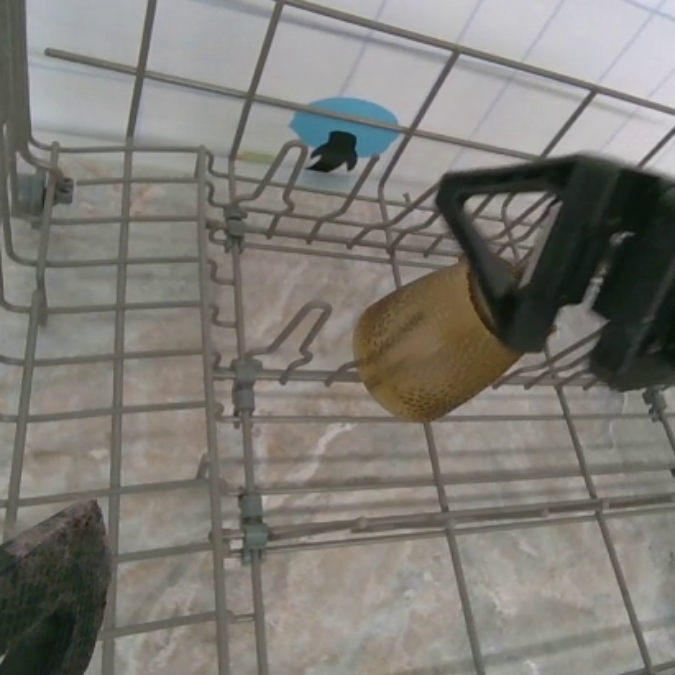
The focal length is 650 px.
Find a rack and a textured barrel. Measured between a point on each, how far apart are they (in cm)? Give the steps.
Rack: pixel (119, 413), depth ≈ 32.2 cm
Textured barrel: pixel (429, 345), depth ≈ 30.9 cm
Offset in the image plane ≈ 15.9 cm
Depth offset = 32.2 − 30.9 = 1.3 cm
Distance = √(offset in the image plane² + depth offset²) = √(15.9² + 1.3²) = 16.0 cm
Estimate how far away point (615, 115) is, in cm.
57.5
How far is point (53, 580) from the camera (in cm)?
8.1
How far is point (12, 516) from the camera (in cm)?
28.8
